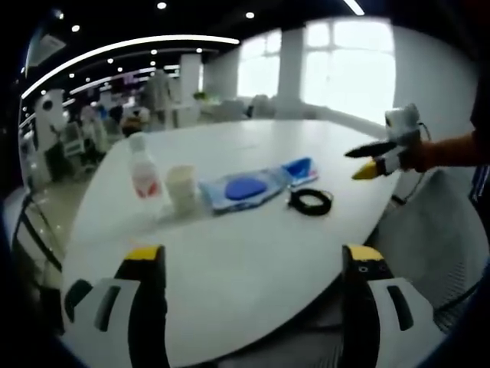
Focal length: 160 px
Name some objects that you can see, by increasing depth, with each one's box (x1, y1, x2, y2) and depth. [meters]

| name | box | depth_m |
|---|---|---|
| clear plastic bottle | [129, 133, 163, 219] | 0.250 |
| beige paper cup | [165, 166, 195, 214] | 0.284 |
| black cable coil | [288, 189, 333, 216] | 0.370 |
| blue wet wipes pack | [199, 167, 289, 214] | 0.384 |
| green potted plant | [193, 91, 208, 101] | 3.196 |

